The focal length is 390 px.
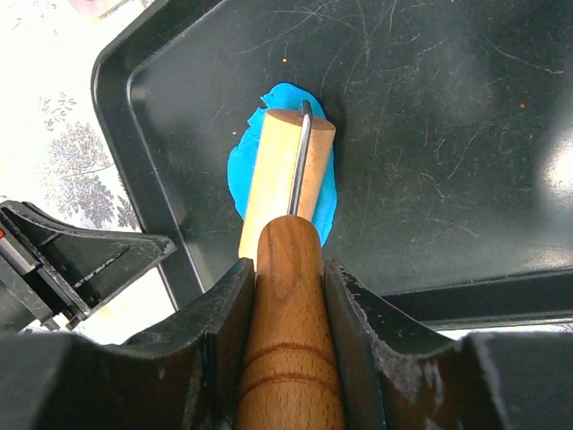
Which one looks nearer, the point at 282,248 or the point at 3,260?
the point at 282,248

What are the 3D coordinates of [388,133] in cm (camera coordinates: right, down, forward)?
(5.8, -4.6, 21.8)

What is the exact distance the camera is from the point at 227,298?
0.101 metres

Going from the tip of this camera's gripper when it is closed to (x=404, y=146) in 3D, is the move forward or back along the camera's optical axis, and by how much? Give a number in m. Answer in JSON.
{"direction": "forward", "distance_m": 0.066}

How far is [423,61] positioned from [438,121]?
32 mm

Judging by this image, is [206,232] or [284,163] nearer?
[284,163]

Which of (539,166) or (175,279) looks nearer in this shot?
(539,166)

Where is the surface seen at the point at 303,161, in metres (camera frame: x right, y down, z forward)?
(0.008, -0.026, 0.186)

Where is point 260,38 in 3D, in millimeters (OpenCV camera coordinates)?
(-16, -111, 244)

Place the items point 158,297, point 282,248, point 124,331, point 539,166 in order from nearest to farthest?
point 282,248
point 539,166
point 158,297
point 124,331

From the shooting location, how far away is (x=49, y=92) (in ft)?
1.252

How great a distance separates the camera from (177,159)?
31.2cm

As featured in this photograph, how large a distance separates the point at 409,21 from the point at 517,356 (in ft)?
0.666

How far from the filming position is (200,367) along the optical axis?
0.227ft

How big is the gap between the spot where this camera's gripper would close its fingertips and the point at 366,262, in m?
0.110

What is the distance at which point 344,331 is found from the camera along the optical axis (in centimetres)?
10.0

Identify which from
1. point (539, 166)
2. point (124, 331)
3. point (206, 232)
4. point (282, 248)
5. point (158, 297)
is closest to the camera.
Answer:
point (282, 248)

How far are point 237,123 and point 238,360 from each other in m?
0.194

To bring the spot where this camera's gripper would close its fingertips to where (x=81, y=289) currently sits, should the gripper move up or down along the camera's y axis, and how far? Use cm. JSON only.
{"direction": "down", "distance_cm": 3.6}

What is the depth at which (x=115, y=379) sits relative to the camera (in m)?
0.044

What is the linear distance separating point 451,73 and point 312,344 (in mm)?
160

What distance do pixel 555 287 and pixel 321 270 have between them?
138 mm

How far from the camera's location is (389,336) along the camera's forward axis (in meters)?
0.075

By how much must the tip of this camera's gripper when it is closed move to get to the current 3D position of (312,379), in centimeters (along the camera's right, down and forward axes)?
(0.5, 1.9, -5.9)

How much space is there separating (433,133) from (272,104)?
0.328 feet

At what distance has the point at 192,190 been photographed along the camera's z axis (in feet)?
1.025

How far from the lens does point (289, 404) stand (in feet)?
0.275
